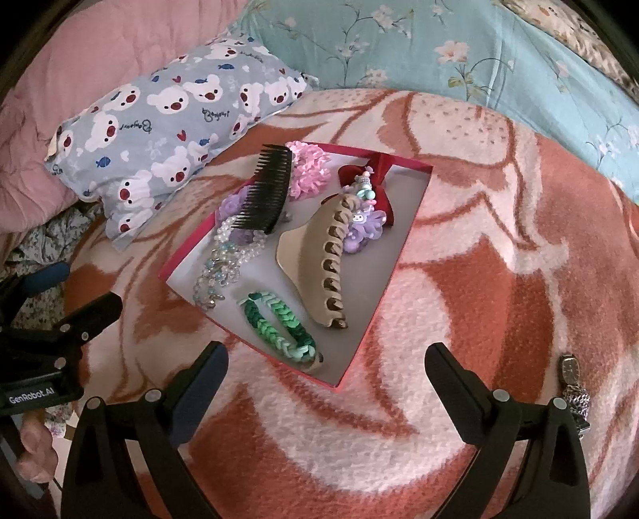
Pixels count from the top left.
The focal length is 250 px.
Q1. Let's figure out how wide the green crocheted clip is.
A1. Around 32 millimetres, I'd say.

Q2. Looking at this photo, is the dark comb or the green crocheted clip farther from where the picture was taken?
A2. The dark comb, by depth.

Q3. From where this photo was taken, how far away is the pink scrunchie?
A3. The depth is 287 millimetres.

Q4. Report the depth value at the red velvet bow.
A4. Estimated at 281 millimetres.

